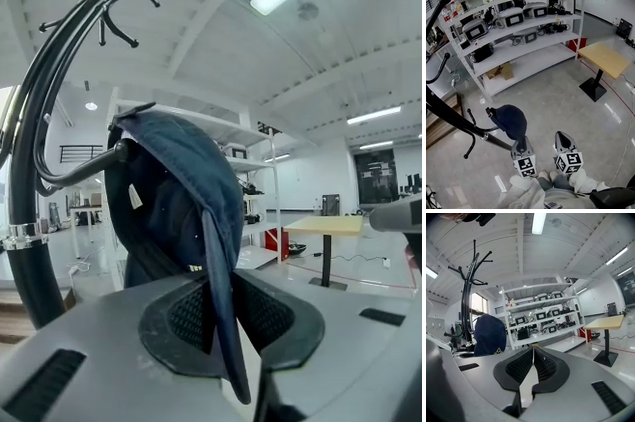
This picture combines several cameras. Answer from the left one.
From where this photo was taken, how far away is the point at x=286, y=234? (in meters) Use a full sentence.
Looking through the camera, the point at x=286, y=234 is about 1.961 meters away.
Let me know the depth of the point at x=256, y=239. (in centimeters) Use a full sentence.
The distance from the camera to the point at x=256, y=239 is 229.6 centimeters.
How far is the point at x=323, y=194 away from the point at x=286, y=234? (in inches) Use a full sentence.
The point at x=323, y=194 and the point at x=286, y=234 are 142.1 inches apart.
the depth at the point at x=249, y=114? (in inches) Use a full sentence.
The depth of the point at x=249, y=114 is 85.7 inches.
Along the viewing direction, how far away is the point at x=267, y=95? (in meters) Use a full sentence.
The depth of the point at x=267, y=95 is 2.066 meters.
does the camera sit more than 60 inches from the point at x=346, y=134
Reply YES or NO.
YES
